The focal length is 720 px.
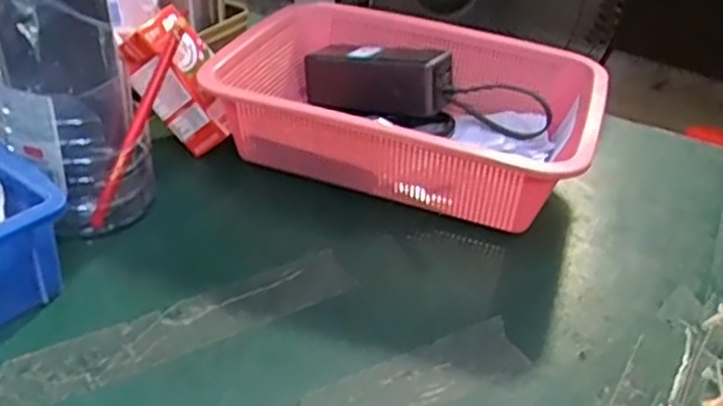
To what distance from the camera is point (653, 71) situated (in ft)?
6.337

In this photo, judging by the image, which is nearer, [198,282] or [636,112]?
[198,282]

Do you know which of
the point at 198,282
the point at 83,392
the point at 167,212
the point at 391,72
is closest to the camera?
the point at 83,392

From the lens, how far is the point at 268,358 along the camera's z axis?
42.3 cm

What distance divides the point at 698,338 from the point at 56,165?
434mm

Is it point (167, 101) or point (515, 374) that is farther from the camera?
point (167, 101)

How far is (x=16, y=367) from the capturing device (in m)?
0.405

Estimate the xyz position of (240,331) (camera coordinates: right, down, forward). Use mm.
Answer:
(-74, 79, 440)

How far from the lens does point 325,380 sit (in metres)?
0.414

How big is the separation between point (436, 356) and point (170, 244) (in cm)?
21.0

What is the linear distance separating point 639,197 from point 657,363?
185 millimetres

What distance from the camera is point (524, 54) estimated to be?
2.113 ft

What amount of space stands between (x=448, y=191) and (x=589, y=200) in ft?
0.472

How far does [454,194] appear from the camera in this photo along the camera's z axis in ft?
1.723

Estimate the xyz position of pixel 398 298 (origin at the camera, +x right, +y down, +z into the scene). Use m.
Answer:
(0.025, 0.064, 0.482)

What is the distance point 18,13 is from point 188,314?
218 millimetres

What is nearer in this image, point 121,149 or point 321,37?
point 121,149

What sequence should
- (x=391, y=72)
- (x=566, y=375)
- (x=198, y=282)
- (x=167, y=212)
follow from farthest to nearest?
1. (x=391, y=72)
2. (x=167, y=212)
3. (x=198, y=282)
4. (x=566, y=375)

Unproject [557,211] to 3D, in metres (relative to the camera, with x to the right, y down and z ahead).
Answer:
(0.150, 0.007, 0.550)

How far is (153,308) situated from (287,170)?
166 millimetres

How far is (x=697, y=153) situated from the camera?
2.178 ft

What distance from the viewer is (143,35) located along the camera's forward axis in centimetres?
56.3

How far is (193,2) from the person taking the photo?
68.8 cm
